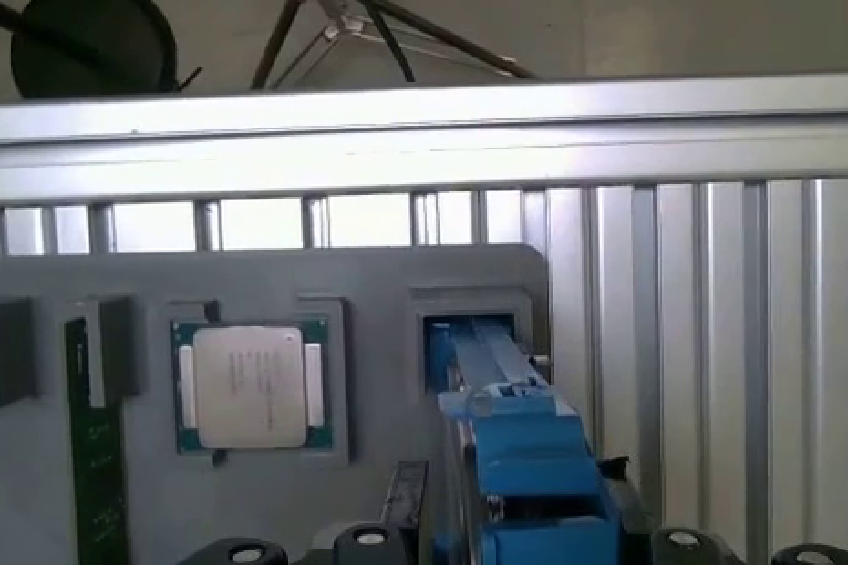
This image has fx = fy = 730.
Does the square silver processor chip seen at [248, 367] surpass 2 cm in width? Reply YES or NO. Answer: YES
